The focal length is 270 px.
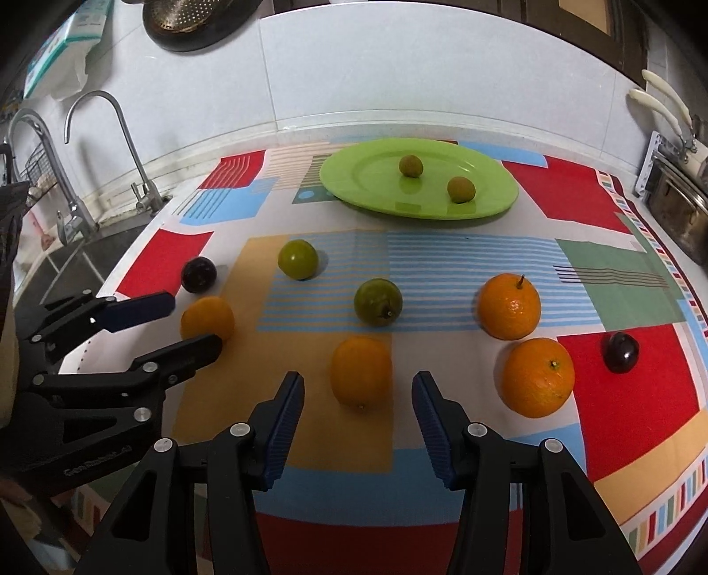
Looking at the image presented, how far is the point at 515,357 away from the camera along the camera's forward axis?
0.12 meters

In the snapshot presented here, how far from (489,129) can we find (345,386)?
1.371 feet

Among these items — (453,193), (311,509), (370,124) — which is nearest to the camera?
(311,509)

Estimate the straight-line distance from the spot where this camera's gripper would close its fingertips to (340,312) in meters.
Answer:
0.05

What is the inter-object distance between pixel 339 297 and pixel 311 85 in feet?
1.11

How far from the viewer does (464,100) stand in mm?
296

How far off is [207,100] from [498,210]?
45.0 cm

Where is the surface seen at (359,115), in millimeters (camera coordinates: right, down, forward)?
(2, -280, 333)

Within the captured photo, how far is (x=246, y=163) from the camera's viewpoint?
0.35m

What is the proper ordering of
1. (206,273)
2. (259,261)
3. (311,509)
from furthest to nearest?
(259,261) > (206,273) > (311,509)

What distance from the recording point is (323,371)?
14.6 cm

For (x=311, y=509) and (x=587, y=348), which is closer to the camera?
(x=311, y=509)

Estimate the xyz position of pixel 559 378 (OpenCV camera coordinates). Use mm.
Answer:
(93, 34, 98)

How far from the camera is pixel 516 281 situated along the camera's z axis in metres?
0.13

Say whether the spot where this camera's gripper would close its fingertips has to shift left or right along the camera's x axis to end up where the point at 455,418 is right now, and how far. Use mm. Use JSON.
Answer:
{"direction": "right", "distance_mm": 32}

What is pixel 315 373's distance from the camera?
145 mm

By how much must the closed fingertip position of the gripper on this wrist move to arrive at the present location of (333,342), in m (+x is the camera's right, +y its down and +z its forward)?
(-0.015, -0.014, 0.028)

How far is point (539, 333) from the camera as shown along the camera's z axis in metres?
0.15

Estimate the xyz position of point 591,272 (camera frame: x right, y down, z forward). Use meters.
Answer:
(0.212, -0.029, 0.179)

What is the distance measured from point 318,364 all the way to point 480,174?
0.910 feet

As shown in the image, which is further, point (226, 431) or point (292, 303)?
point (292, 303)

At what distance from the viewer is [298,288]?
0.615 feet

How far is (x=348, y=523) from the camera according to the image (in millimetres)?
94

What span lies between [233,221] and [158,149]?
1.099 feet

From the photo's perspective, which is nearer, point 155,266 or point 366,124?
point 155,266

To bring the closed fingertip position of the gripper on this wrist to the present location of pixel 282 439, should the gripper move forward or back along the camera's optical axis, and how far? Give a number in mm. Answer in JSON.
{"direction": "back", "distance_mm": 46}

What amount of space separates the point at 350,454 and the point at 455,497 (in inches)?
2.16
